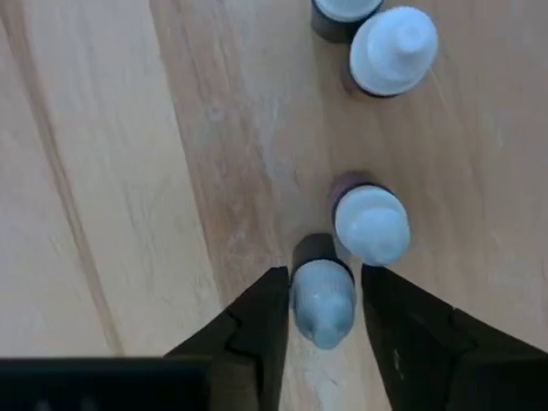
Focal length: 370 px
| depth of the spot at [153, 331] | 5.5 inches |
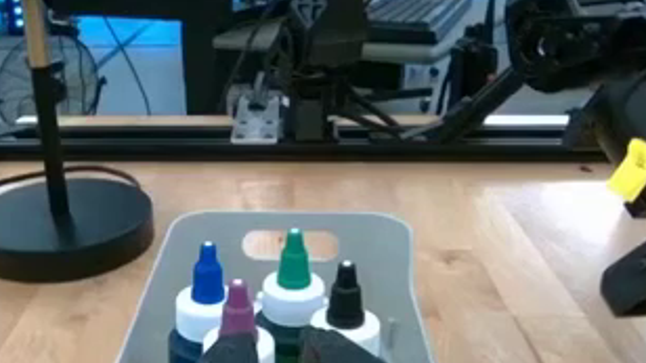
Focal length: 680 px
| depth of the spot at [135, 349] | 11.2 inches |
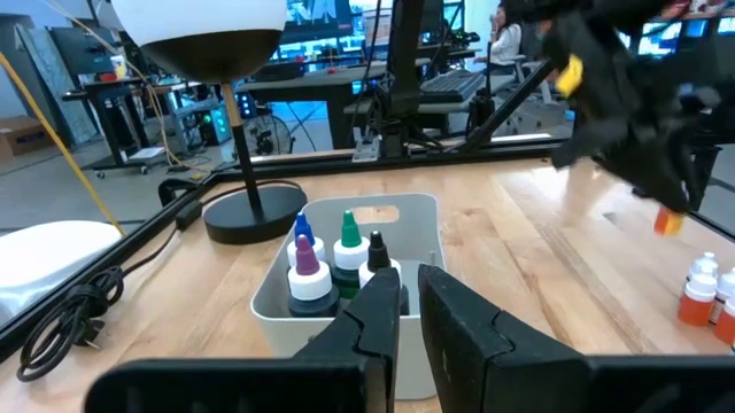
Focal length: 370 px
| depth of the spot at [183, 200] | 25.1 inches |
